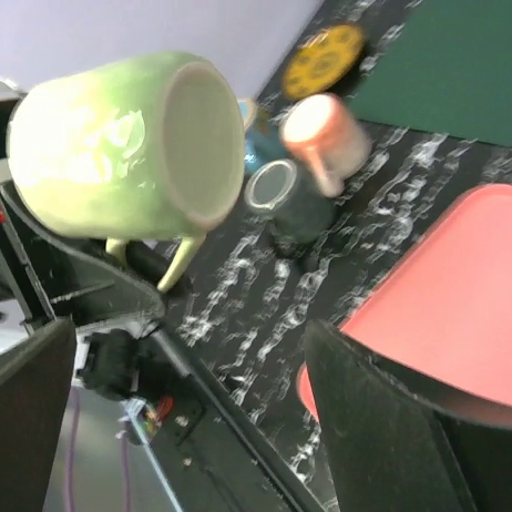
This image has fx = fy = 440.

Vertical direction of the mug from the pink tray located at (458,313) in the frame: up
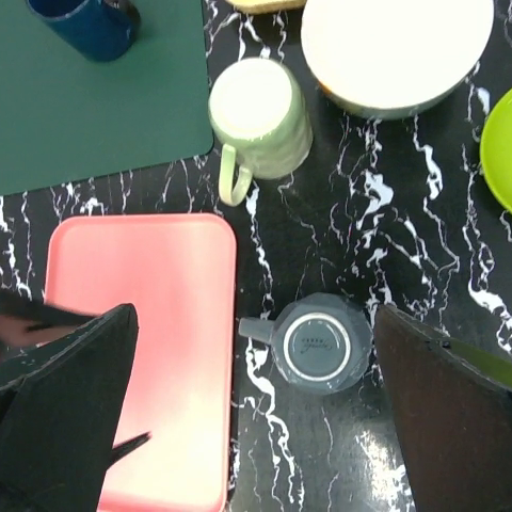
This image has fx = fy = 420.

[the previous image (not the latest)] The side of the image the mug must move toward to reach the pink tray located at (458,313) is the right.
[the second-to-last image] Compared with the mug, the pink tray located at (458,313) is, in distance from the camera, farther.
